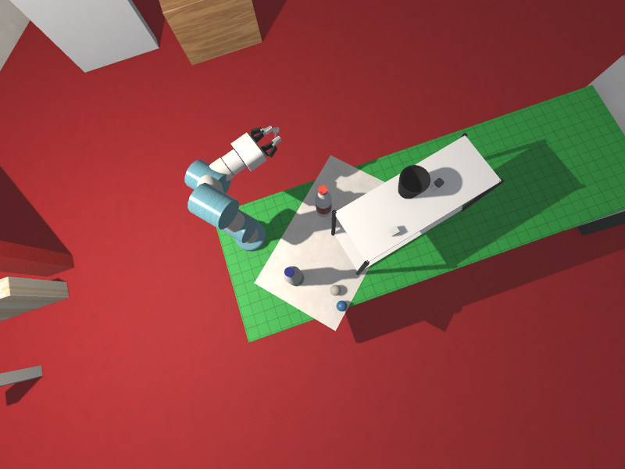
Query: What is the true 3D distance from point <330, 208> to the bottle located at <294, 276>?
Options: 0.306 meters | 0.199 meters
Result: 0.306 meters
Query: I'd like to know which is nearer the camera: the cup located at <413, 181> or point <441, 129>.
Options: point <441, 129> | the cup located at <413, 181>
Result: the cup located at <413, 181>
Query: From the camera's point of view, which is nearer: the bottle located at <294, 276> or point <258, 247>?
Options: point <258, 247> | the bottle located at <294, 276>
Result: the bottle located at <294, 276>
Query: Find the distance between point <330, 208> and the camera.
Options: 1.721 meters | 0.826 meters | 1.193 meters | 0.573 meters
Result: 1.193 meters
